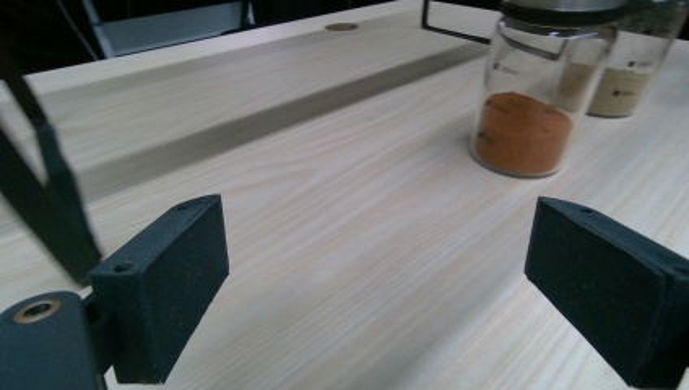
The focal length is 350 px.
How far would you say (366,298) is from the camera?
13.1cm

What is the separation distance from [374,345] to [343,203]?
0.074m

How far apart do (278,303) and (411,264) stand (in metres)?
0.055

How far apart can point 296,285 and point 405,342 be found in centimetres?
4.5

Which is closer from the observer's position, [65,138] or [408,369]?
[408,369]

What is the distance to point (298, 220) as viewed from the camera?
0.540 feet

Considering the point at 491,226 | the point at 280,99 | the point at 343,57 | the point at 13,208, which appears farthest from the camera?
the point at 343,57

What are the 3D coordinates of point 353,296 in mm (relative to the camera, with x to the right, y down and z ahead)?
(3, 38, 131)

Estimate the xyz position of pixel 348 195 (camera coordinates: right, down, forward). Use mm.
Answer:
(2, 0, 179)

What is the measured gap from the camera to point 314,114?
9.97 inches

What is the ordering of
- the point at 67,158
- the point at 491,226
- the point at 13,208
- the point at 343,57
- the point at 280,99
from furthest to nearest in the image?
the point at 343,57
the point at 280,99
the point at 67,158
the point at 491,226
the point at 13,208

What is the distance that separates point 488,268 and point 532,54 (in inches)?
3.98

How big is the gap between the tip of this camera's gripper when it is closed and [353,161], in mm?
95

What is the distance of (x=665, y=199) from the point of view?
17.8 cm

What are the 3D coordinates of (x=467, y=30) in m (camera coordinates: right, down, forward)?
(0.152, -0.205, 0.434)

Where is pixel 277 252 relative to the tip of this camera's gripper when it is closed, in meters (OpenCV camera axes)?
(-0.038, 0.017, 0.035)

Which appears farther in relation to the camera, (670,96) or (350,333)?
(670,96)

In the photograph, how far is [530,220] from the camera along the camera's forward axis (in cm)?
16.5

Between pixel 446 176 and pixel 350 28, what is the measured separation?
0.334 m

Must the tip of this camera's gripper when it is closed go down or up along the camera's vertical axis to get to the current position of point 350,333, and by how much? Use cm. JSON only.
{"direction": "down", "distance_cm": 4.0}

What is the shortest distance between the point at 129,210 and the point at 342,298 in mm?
116

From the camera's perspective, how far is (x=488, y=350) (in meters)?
0.115

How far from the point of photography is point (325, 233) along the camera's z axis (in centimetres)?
15.8

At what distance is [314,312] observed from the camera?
12.6 cm

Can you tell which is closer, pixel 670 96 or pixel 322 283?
pixel 322 283

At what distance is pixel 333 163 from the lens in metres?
0.202

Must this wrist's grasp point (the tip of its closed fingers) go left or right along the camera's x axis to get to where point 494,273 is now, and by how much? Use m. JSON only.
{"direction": "right", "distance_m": 0.050}
